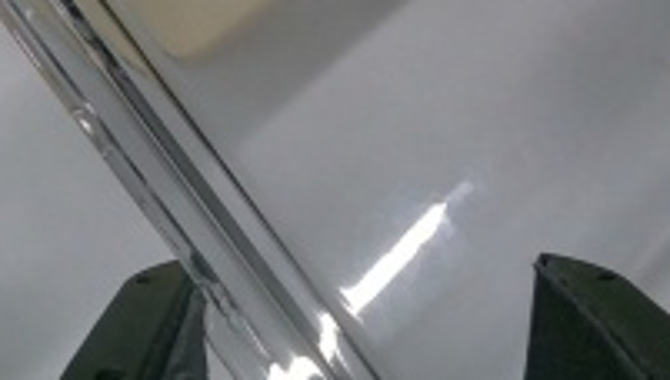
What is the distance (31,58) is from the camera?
0.181 metres

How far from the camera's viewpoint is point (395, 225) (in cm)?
18.0

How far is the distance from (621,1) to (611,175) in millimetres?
63

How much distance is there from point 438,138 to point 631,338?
0.388 feet

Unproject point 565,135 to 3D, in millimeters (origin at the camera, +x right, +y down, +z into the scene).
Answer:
(62, -14, 202)

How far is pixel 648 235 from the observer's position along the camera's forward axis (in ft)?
0.627

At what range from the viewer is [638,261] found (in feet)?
0.613

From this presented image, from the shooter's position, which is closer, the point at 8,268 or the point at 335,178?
the point at 8,268

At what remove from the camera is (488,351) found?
0.551ft

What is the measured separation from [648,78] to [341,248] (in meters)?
0.108

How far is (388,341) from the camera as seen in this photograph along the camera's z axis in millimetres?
165

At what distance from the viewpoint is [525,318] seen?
174 millimetres

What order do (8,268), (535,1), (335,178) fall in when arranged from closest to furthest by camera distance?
(8,268), (335,178), (535,1)

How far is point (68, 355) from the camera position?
0.499 feet

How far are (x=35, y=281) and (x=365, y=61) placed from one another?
103mm

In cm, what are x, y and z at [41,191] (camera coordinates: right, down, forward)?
(-7.0, 0.0, 16.9)

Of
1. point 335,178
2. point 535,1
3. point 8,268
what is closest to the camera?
point 8,268

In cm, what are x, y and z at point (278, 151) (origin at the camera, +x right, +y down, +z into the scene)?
(-1.5, -0.9, 18.4)

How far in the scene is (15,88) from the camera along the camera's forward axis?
0.594 feet

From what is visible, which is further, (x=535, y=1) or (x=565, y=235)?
(x=535, y=1)

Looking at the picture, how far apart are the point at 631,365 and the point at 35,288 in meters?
0.128

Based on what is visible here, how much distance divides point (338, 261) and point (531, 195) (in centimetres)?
5.6

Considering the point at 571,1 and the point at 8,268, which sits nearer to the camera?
the point at 8,268
